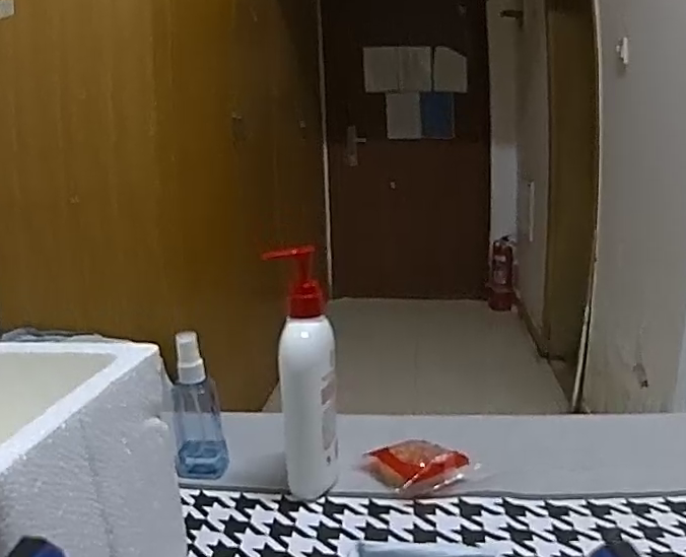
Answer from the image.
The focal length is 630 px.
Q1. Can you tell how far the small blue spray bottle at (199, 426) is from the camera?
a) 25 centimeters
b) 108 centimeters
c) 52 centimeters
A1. c

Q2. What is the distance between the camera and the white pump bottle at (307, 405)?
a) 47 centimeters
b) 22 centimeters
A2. a

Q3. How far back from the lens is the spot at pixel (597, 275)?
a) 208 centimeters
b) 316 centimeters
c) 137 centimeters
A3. a

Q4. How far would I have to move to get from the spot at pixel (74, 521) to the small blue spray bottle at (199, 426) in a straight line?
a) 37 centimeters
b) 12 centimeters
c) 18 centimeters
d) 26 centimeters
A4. d

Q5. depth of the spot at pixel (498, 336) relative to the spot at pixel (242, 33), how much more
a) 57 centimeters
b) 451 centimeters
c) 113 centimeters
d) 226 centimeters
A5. c

